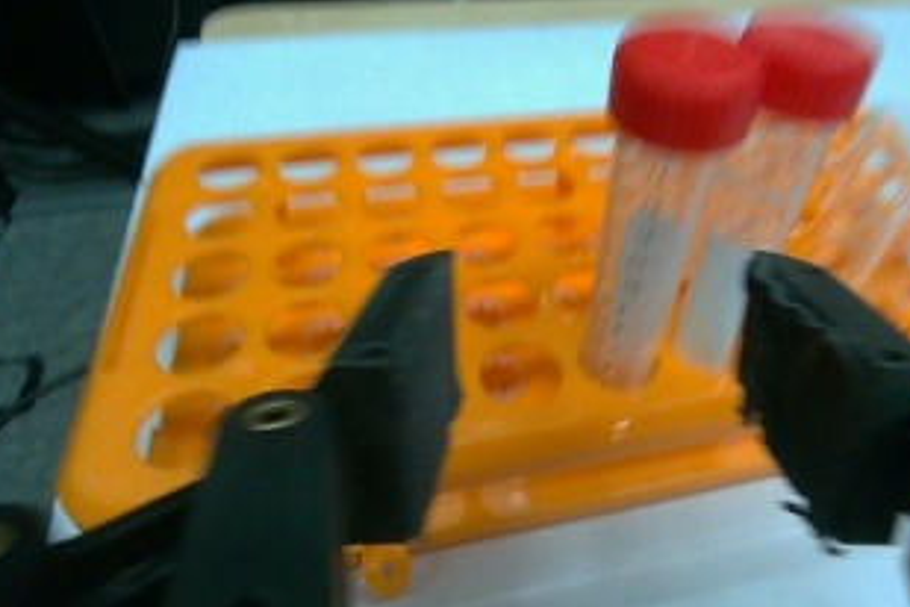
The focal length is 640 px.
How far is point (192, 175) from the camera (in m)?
0.18
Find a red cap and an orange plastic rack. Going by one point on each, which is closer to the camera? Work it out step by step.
Red cap: at (687, 81), depth ≈ 8.9 cm
Orange plastic rack: at (278, 219), depth ≈ 17.6 cm
Comparison: 8.9 < 17.6
Closer: red cap
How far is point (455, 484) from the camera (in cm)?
13.4
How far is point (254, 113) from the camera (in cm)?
29.7
